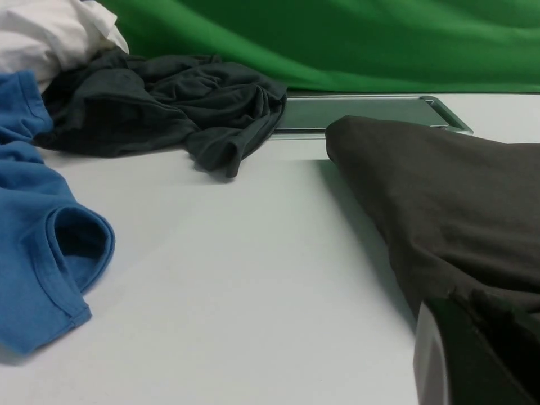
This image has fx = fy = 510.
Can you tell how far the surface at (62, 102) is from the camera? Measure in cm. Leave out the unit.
51.3
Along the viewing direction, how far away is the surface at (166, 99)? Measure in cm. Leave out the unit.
51.8
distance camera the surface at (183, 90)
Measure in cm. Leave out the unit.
52.3
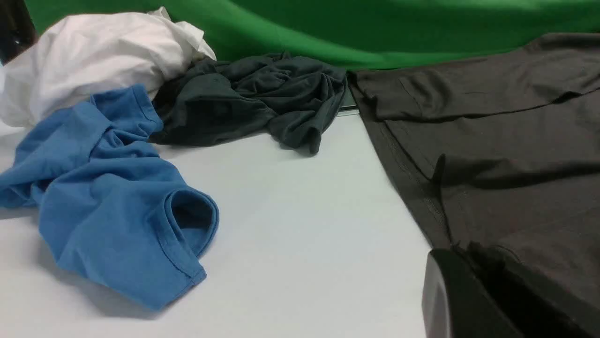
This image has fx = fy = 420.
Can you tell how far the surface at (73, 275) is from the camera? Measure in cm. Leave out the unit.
34.8
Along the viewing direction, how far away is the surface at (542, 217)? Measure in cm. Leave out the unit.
35.2
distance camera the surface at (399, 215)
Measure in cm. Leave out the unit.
37.3
